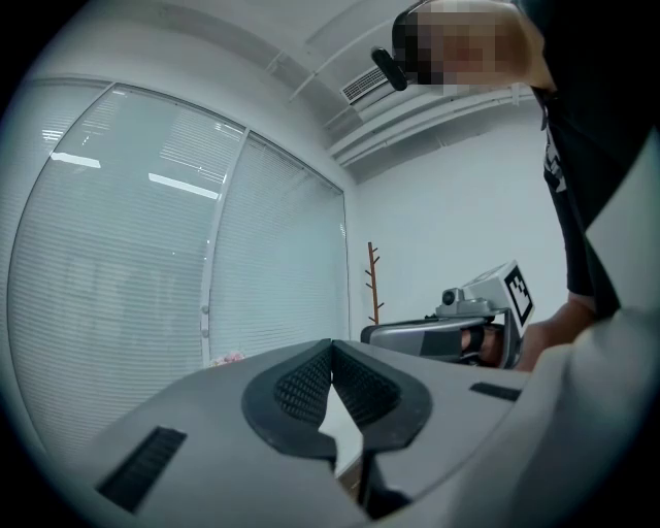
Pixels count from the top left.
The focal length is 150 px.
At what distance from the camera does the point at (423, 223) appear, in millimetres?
roughly 1288 millimetres
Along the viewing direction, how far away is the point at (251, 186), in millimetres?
roughly 862 millimetres
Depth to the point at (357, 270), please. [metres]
roughly 1.552 metres
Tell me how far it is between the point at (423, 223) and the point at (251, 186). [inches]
roughly 56.3 inches
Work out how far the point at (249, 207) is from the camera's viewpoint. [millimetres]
roughly 838 millimetres
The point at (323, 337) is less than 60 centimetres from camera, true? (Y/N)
N
